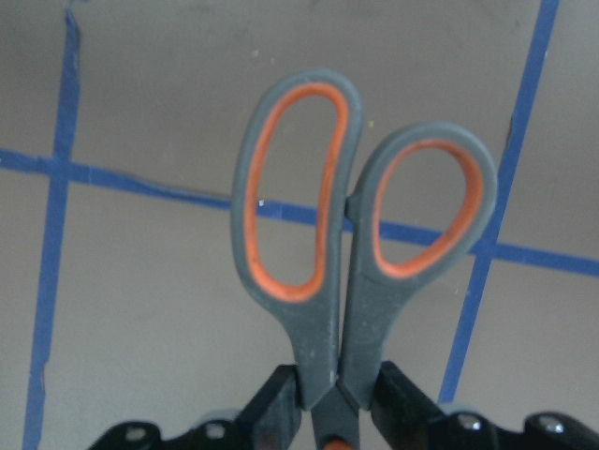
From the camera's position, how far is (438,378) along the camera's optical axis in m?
0.264

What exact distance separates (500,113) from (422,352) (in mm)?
144

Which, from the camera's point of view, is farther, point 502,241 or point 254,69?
point 502,241

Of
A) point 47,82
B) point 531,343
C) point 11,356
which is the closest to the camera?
point 47,82

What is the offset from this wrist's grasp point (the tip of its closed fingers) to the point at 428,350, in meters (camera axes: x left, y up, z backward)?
(-0.064, -0.016, -0.100)

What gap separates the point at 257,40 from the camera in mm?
225

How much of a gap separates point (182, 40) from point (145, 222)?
9.7 cm

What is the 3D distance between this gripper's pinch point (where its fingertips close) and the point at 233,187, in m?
0.097

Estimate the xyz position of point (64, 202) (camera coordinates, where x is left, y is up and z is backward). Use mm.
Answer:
(126, 13, -231)

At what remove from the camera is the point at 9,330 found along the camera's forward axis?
0.240m

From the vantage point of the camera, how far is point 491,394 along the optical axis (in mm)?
268

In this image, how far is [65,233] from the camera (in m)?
0.234

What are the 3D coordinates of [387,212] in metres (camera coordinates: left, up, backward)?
(-0.049, 0.008, -0.245)

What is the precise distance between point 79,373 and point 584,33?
0.340 metres

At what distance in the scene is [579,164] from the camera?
249 millimetres

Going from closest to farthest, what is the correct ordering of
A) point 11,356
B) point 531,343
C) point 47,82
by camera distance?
point 47,82 → point 11,356 → point 531,343

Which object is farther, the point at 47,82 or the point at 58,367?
the point at 58,367

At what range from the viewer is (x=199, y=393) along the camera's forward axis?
254 millimetres

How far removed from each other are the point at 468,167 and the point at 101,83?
0.190 meters

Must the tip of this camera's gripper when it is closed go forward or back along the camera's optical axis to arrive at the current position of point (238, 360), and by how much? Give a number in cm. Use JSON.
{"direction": "forward", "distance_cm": 9.2}

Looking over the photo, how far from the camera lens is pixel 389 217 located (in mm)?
245

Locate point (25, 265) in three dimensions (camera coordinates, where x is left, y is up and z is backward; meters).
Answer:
(0.149, -0.021, -0.235)

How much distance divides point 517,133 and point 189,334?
0.217 metres

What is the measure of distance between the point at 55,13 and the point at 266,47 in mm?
106

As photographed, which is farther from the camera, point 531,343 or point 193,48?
point 531,343

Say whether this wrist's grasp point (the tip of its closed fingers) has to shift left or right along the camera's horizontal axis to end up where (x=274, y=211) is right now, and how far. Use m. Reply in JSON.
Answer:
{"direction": "left", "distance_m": 0.027}

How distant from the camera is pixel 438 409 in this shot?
119 millimetres
